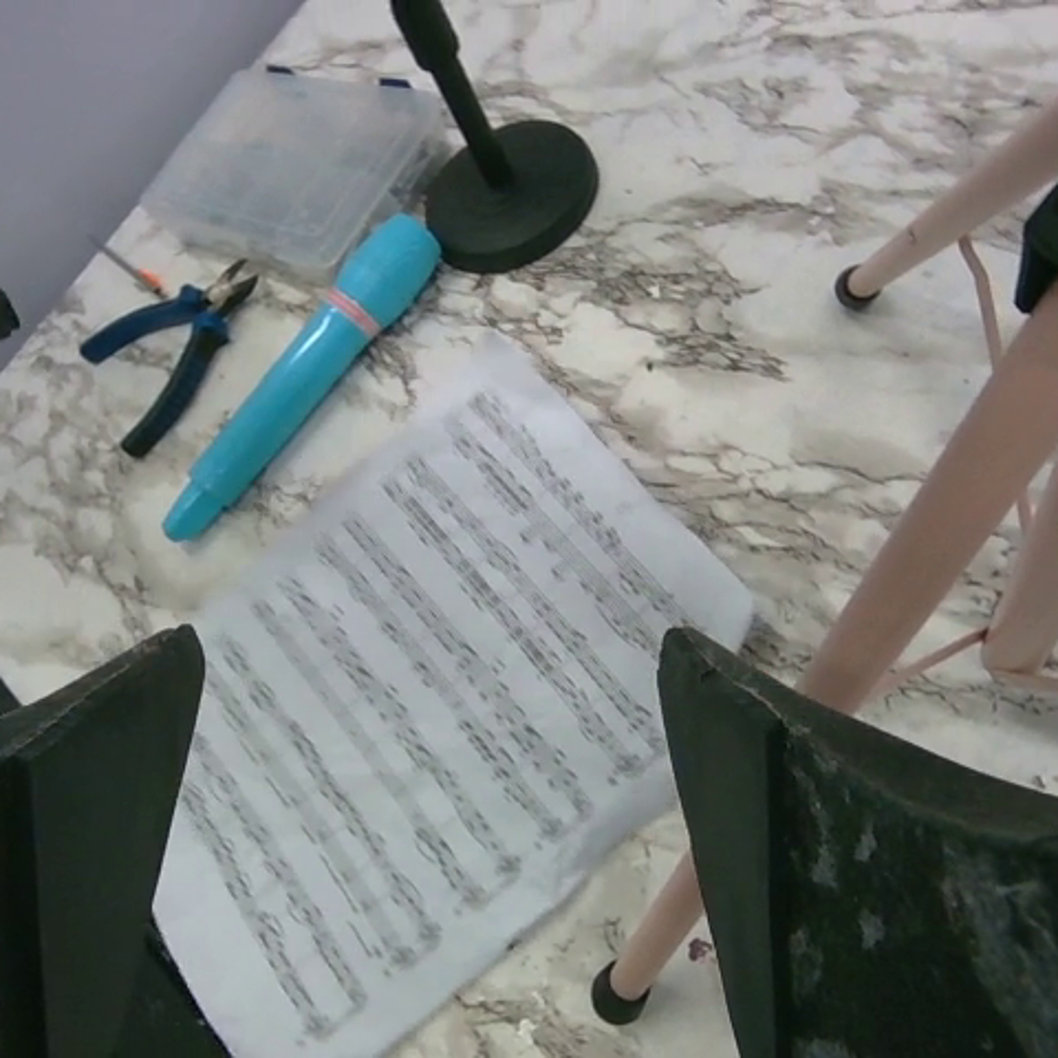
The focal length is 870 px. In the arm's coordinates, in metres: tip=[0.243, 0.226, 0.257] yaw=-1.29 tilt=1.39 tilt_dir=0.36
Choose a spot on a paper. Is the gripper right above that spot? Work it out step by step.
Paper: at (430, 739)
Spot straight below the gripper: (678, 850)
Offset right in the image ≈ -0.109 m
Offset up in the image ≈ 0.056 m
Image right, in the arm's axes = (cos(yaw), sin(yaw)) = (cos(-1.29), sin(-1.29)) = (0.277, -0.961)
Image up, in the arm's axes = (-sin(yaw), cos(yaw)) = (0.961, 0.277)
Move = offset right × image right + offset up × image up = -0.109 × (0.277, -0.961) + 0.056 × (0.961, 0.277) = (0.024, 0.120) m
Target = tip + move = (0.243, 0.226) + (0.024, 0.120) = (0.267, 0.346) m
Distance to move = √(0.024² + 0.120²) = 0.122 m
Lined up (within 0.02 m)? 0.122 ≥ 0.02, so no
